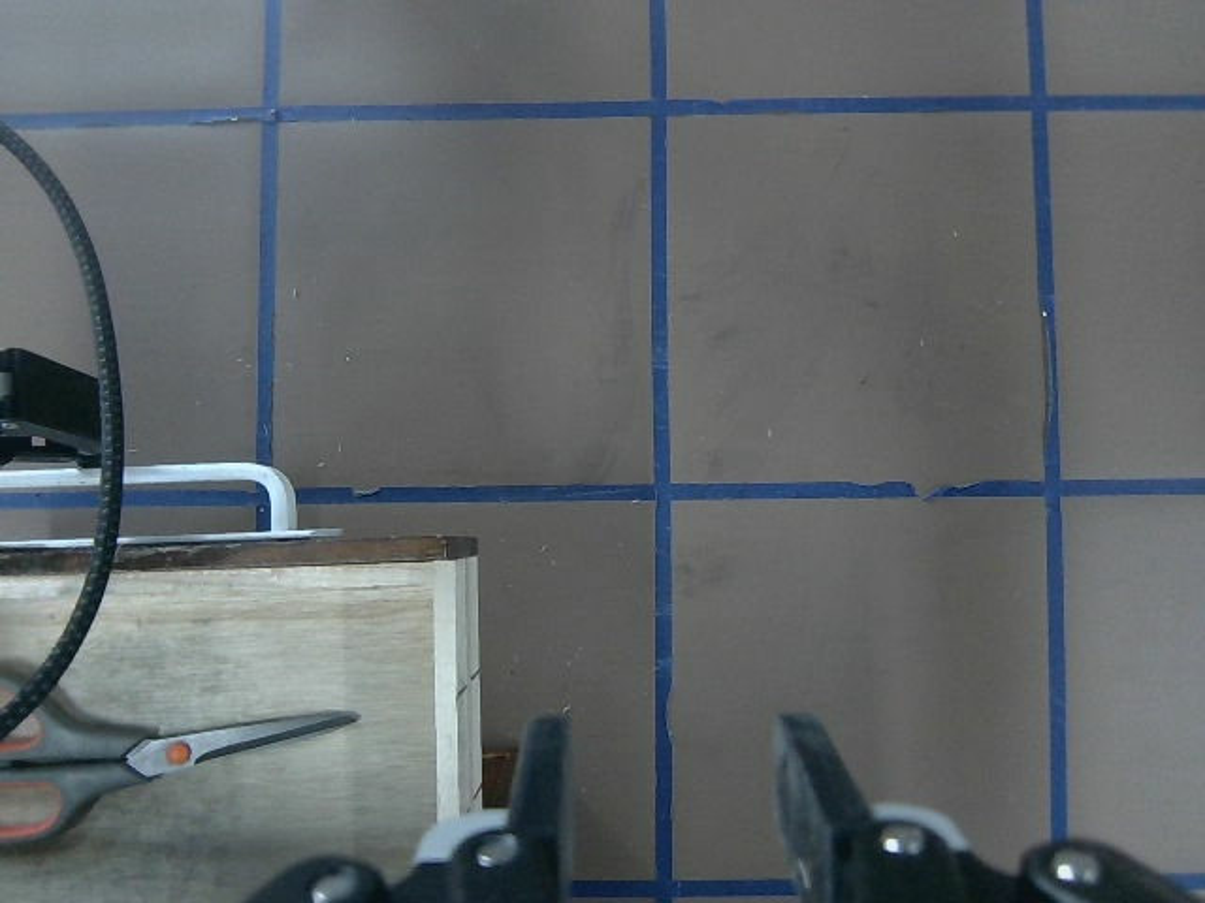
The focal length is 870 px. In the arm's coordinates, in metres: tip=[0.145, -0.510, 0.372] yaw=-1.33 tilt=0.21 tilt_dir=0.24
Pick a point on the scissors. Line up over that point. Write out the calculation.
Scissors: at (170, 755)
Going straight down, the gripper lands at: (633, 611)
Gap right in the picture: about -0.197 m
Gap up in the picture: about -0.042 m
Picture right, in the arm's axes = (cos(yaw), sin(yaw)) = (cos(-1.33), sin(-1.33)) = (0.238, -0.971)
Picture up, in the arm's axes = (-sin(yaw), cos(yaw)) = (0.971, 0.238)
Move = gap right * picture right + gap up * picture up = -0.197 * (0.238, -0.971) + (-0.042) * (0.971, 0.238) = (-0.088, 0.181) m
Target = tip + move = (0.145, -0.510) + (-0.088, 0.181) = (0.057, -0.329) m
Length of the move = sqrt((-0.088)^2 + 0.181^2) = 0.201 m
Lined up to begin with (within 0.02 m)? 0.201 >= 0.02, so no
